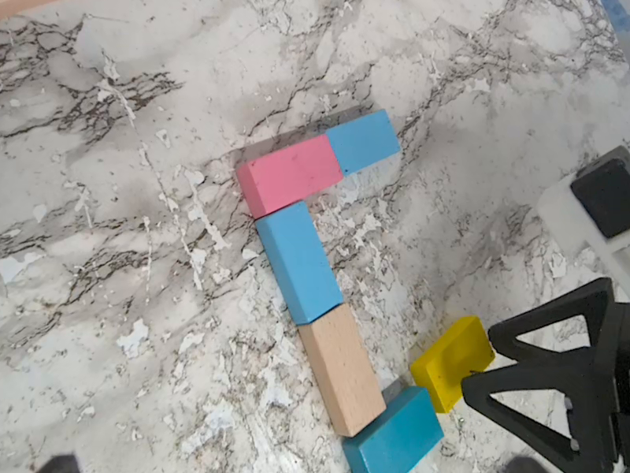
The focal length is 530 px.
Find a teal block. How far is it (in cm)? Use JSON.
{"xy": [395, 444], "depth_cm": 29.2}
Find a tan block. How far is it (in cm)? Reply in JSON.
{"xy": [342, 370], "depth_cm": 28.6}
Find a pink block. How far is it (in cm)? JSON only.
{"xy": [289, 181], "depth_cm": 29.8}
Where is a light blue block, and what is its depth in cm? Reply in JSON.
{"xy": [297, 258], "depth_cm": 28.8}
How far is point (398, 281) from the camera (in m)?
0.344
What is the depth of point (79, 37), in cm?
26.9
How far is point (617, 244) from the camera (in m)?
0.239
